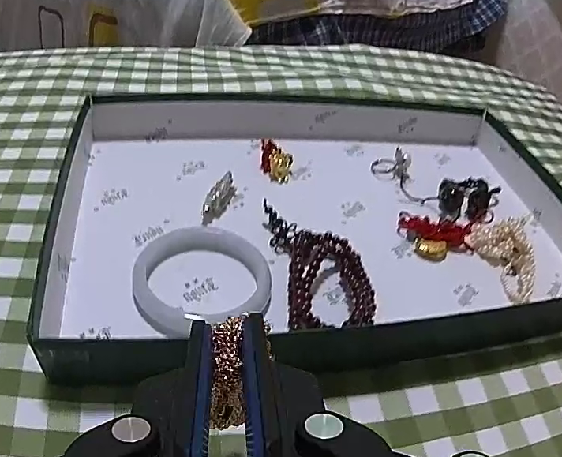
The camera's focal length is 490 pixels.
Query: Which one is less deep in the scene, the point at (231, 340) or the point at (480, 199)?
Result: The point at (231, 340).
Query: How long would a straight line from the point at (229, 212) to the point at (231, 340) be?
Result: 166 millimeters.
Query: Along the viewing direction, how far away is the point at (62, 377)?
Result: 183 millimeters.
Query: How much distance separates the camera from the point at (529, 168)?
Result: 345 millimeters.
Query: What is the distance between the camera and the point at (229, 212)?
Result: 292 millimeters.
